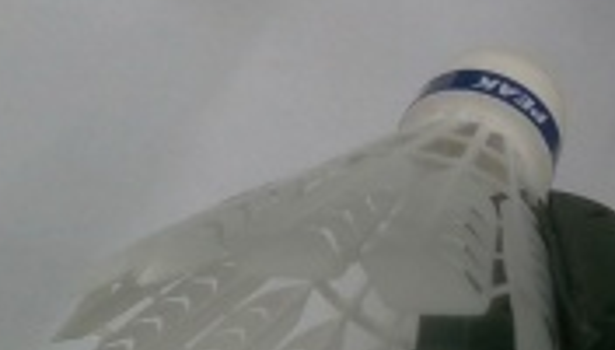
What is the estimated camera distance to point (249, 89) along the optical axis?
9.97 inches

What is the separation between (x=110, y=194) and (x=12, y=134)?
0.032 meters

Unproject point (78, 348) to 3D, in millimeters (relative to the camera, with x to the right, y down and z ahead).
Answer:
(-60, 47, 218)

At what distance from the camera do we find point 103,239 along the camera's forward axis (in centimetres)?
23.0

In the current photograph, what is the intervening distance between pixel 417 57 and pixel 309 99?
0.043m

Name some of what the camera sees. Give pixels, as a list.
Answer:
- white shuttlecock (421, 211)

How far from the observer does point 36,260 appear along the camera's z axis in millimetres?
225

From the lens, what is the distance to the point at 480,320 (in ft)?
0.273

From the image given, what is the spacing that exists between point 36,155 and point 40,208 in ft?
0.052

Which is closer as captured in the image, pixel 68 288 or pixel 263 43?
pixel 68 288

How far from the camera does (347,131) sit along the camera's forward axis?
0.253 m

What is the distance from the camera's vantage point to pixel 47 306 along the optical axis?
0.221 m

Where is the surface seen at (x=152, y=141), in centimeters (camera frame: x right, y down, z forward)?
(-4.5, -1.0, 24.2)

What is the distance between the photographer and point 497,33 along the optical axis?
276 millimetres

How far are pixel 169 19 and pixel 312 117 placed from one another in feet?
0.179

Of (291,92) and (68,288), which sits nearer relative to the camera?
(68,288)

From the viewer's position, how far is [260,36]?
0.855 ft
